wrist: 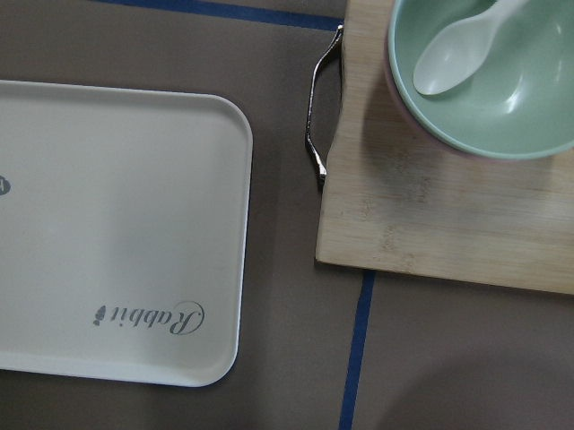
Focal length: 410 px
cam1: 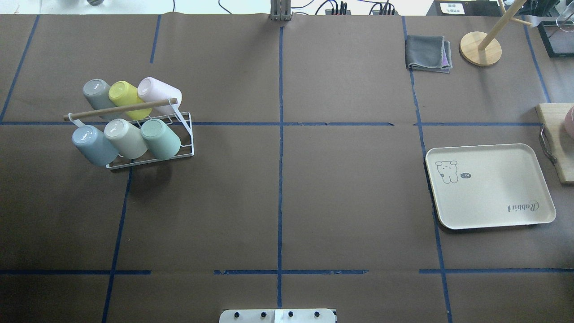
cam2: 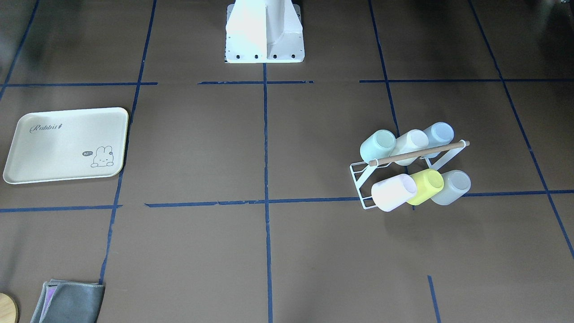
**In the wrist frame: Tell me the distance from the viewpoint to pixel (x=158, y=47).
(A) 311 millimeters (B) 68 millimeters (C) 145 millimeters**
A

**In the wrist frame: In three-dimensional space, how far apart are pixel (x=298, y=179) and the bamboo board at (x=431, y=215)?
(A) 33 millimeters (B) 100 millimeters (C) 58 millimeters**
B

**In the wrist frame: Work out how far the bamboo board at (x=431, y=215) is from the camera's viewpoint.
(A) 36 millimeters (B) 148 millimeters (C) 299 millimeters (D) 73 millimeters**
C

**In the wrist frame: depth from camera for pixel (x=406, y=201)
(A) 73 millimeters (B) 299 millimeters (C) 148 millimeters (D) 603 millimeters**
B

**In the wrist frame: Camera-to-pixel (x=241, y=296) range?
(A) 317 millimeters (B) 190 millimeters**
A

